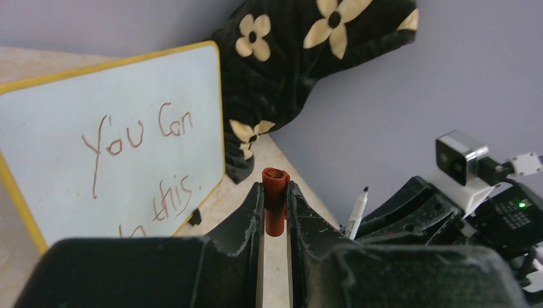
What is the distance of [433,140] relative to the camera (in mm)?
670

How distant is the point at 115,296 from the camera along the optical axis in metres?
0.03

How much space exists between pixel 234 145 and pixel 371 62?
1.320ft

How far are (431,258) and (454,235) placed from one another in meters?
0.28

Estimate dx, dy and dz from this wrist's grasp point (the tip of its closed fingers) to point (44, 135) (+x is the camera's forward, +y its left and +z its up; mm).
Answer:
(79, 194, 35)

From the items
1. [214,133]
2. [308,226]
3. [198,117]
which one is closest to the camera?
[308,226]

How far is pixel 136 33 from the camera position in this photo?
66.5 cm

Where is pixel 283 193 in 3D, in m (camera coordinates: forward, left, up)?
(0.141, -0.004, -0.020)

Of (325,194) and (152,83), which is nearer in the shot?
(152,83)

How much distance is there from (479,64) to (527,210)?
1.490 feet

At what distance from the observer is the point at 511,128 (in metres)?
0.58

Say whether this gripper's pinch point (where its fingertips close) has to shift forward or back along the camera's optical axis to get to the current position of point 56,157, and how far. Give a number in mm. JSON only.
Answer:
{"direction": "forward", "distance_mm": 92}

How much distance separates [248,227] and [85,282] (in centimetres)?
6.1

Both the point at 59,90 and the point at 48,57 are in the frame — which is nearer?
the point at 59,90

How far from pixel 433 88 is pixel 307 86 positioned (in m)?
0.30

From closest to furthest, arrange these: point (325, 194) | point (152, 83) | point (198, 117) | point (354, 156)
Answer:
point (152, 83), point (198, 117), point (354, 156), point (325, 194)

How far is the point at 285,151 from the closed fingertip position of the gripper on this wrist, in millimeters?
720

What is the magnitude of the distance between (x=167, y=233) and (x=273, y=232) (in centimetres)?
33.0

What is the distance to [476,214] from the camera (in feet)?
0.92

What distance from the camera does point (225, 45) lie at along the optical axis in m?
0.64

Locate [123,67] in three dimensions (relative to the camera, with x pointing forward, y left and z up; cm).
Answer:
(29.3, 16.2, 9.3)

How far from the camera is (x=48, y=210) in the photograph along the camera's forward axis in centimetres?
24.3

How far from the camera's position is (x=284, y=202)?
144 mm

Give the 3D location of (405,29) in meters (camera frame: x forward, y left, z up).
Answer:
(0.566, -0.266, 0.256)

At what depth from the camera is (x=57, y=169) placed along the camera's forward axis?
0.24 m

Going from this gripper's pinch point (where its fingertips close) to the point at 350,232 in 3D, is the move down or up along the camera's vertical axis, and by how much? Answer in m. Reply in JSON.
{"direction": "down", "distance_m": 0.057}

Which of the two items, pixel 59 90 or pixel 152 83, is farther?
pixel 152 83
